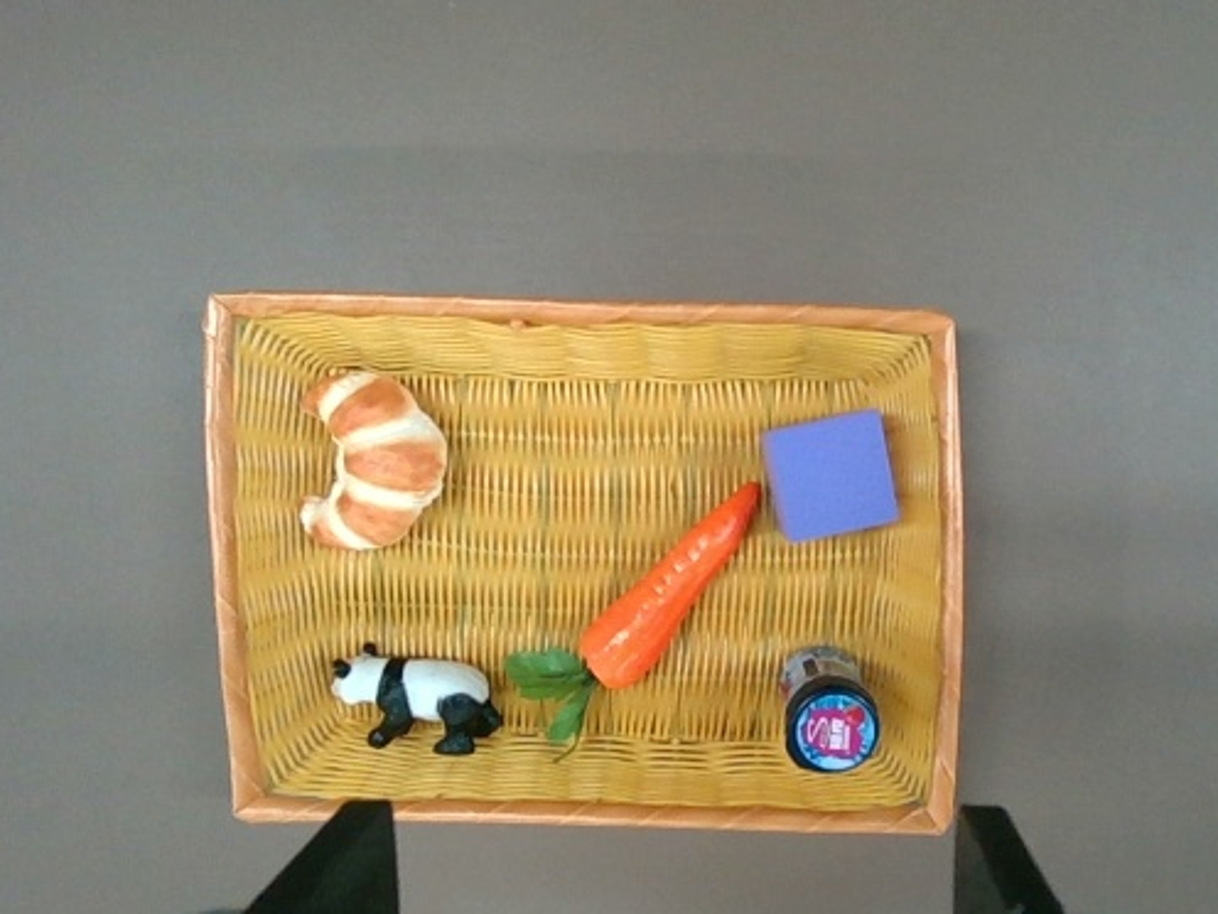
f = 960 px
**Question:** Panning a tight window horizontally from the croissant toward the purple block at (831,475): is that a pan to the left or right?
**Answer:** Right

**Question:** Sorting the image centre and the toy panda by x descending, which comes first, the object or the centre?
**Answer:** The centre

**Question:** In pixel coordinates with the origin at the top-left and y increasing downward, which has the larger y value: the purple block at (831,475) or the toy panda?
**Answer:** The toy panda

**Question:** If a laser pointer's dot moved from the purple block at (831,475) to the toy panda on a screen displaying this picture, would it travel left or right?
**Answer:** Left

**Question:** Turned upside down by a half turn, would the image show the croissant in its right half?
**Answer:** Yes

